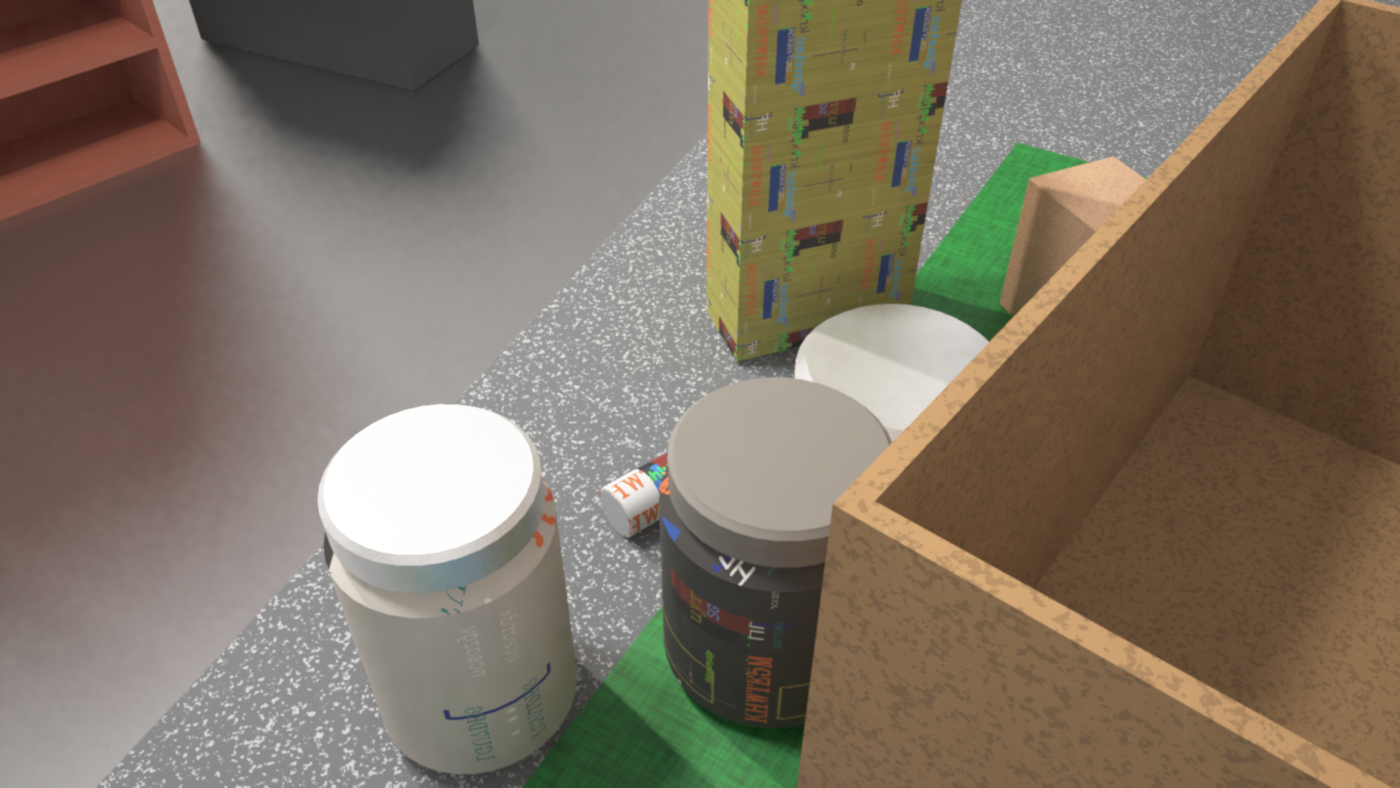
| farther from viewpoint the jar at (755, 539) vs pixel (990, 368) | The jar at (755, 539). |
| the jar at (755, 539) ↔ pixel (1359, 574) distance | 0.249 meters. |
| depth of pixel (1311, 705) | 0.356 meters. |
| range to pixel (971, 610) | 0.188 meters. |
